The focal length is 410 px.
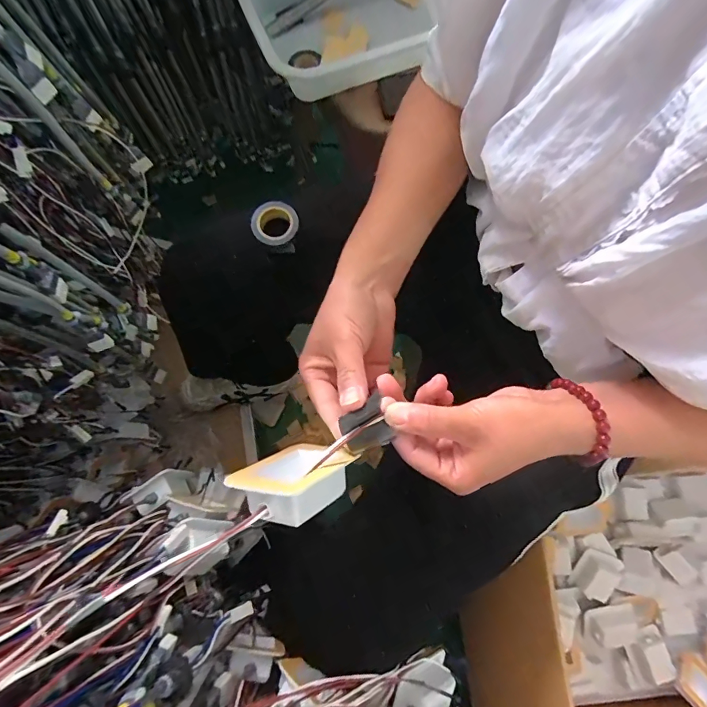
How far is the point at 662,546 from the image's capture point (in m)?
0.675

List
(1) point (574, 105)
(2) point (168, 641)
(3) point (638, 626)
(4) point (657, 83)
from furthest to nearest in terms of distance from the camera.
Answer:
(3) point (638, 626) > (2) point (168, 641) > (1) point (574, 105) > (4) point (657, 83)

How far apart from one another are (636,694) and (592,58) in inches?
35.64

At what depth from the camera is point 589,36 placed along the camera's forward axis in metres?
0.197

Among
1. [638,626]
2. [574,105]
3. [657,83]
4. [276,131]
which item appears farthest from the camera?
[276,131]

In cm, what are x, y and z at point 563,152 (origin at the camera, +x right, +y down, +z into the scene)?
(11.6, -11.1, 22.8)

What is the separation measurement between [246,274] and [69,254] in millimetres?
307

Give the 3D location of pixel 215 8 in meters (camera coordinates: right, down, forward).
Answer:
(-0.227, -0.564, 0.677)

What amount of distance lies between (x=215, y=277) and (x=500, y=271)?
1.862ft

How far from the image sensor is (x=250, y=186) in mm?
1084

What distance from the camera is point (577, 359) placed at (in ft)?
1.119

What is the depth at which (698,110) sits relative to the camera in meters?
0.170

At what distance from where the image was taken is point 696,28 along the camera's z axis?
168mm

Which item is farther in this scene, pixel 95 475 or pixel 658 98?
pixel 95 475

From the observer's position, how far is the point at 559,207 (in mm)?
249

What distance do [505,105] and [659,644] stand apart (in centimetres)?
81.5

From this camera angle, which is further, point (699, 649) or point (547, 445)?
point (699, 649)

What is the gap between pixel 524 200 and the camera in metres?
0.266

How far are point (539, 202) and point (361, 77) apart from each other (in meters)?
0.507

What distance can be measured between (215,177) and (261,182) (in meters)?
0.130

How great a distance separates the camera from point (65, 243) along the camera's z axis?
1.765 feet

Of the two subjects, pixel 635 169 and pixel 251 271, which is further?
pixel 251 271

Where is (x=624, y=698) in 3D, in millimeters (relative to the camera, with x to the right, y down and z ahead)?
(438, 557, 666)
